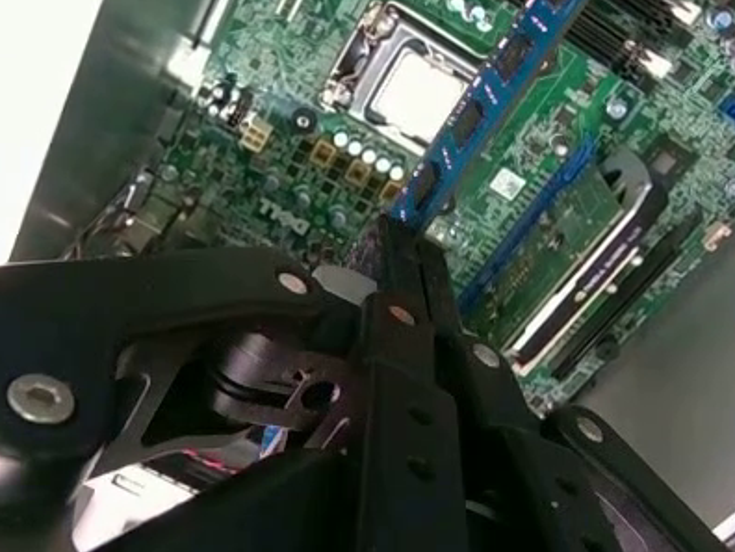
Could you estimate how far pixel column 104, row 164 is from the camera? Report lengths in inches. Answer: 11.1 inches
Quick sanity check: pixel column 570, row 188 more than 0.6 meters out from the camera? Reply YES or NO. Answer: NO
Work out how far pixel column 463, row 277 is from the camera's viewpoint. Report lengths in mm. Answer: 367 millimeters
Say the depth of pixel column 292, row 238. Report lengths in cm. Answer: 36.3 centimeters
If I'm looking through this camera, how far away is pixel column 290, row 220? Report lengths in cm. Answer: 35.9 centimeters
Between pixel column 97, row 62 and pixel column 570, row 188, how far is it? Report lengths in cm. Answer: 19.8 centimeters
